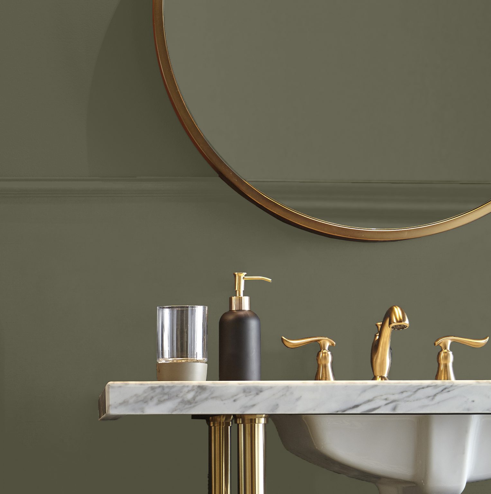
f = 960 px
**What is the direct line distance between the dark brown soap dispenser at (x=240, y=337) and the glass tumbler at (x=182, y=343)? Measure in m. Roughly is fine.**
0.1 m

**What's the distance to the faucet handle lever at (x=321, y=354) from the camera position?
(A) 1.7 m (B) 0.9 m**
(A) 1.7 m

**How far into the scene is the dark brown soap dispenser at (x=240, y=337), counting from the camera?
(A) 1.6 m (B) 1.1 m (C) 0.7 m (D) 0.5 m**
(A) 1.6 m

**How far away does the gold faucet at (x=384, y=342) sit from the point where this was shot?
(A) 3.0 m (B) 1.7 m**
(B) 1.7 m

**What's the range from the camera to the glass tumbler?
(A) 9.1 m (B) 5.1 m (C) 1.6 m (D) 2.8 m**
(C) 1.6 m

**From this vantage point, how far off is the spot at pixel (x=345, y=262)?
(A) 13.7 m (B) 1.8 m (C) 3.6 m (D) 7.0 m**
(B) 1.8 m

**how far the gold faucet at (x=384, y=342) from the faucet handle lever at (x=321, y=354)
Measure in m. Roughly is fine.**
0.1 m

